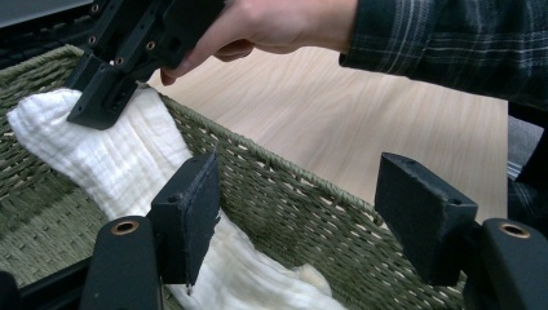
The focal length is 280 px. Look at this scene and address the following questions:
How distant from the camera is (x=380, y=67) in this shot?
253 mm

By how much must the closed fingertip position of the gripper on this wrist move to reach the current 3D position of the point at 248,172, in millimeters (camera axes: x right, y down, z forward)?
(-28, 7, 96)

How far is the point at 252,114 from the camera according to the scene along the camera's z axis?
15.59 inches

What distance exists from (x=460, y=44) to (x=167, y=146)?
0.250 meters

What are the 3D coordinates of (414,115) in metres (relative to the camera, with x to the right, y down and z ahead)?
(0.222, -0.061, 0.438)

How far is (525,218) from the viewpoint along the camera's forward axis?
41.2 cm

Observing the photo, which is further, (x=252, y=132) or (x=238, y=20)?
(x=252, y=132)

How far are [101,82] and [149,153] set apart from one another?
2.08 inches

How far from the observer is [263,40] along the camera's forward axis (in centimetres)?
21.4

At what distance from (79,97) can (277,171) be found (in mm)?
131

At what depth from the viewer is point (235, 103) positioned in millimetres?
408

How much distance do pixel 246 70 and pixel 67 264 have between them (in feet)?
1.167

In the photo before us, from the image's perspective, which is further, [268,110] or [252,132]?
[268,110]

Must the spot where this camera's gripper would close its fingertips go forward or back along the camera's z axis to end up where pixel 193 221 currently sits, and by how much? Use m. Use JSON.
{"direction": "back", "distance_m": 0.039}

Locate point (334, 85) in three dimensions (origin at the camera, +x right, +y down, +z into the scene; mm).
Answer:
(103, -115, 468)

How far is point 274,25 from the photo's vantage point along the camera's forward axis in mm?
206

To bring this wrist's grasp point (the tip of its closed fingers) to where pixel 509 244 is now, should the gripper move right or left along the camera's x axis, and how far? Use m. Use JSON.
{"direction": "right", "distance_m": 0.040}

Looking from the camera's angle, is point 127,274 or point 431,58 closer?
point 127,274

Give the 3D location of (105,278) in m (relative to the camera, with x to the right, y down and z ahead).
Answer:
(-0.031, 0.023, 0.051)

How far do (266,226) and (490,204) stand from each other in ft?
0.935

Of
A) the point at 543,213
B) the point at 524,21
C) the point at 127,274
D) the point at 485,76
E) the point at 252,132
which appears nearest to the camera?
the point at 127,274

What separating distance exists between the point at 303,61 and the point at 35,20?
6.026 ft

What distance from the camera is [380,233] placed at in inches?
6.86

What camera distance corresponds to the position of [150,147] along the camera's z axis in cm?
19.2

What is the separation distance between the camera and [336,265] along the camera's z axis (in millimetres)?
217

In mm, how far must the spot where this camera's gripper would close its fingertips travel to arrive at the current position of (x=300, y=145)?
256

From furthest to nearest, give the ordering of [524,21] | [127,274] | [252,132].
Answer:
[252,132], [524,21], [127,274]
